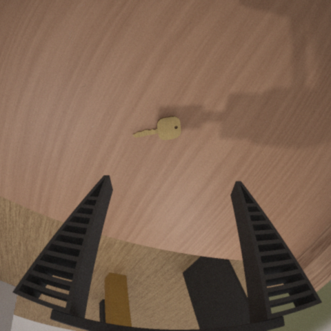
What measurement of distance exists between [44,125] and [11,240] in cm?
170.7

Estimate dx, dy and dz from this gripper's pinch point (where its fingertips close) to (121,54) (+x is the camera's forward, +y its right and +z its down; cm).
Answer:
(3.6, -5.1, -12.9)

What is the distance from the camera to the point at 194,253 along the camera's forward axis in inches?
14.40

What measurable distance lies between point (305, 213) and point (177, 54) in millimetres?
477

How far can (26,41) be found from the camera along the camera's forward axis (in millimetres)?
142

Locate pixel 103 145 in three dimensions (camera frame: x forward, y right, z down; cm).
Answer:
(22.1, -7.3, -2.4)

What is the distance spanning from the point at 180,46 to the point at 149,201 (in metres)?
0.204

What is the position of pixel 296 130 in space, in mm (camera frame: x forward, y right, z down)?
(263, 212, -57)

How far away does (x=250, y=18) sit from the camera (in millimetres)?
171

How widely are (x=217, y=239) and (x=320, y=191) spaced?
0.288 metres

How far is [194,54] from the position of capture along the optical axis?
187 millimetres

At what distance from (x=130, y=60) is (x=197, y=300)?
1.882 metres

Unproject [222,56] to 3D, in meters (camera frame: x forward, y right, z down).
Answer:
(0.192, 0.064, -0.125)

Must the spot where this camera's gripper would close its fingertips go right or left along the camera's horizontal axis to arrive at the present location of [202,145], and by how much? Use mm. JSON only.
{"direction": "right", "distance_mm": 43}

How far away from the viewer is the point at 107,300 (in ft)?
4.509

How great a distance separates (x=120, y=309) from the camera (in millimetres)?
1302

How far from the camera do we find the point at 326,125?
27.1 cm

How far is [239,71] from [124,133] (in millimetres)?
156

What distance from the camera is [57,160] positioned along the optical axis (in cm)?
21.8

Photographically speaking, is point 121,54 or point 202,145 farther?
point 202,145

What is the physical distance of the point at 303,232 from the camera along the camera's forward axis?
17.90 inches
